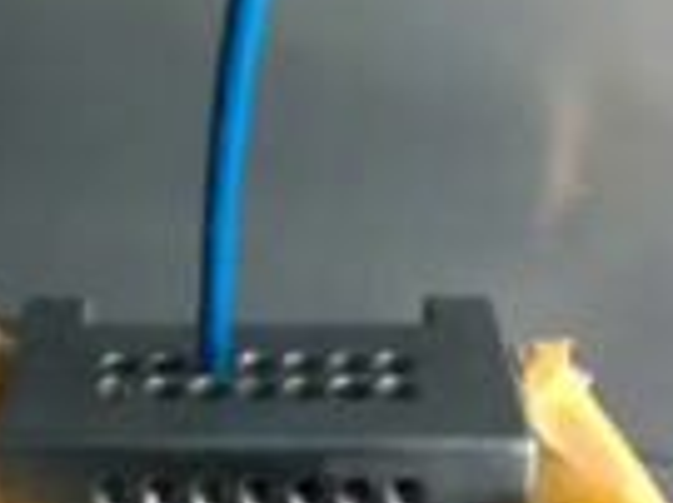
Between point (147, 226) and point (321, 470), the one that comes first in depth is point (321, 470).
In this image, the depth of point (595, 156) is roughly 21.3 centimeters.
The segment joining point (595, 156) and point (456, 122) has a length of 2.0 centimeters.
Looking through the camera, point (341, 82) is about 21.3 centimeters away.
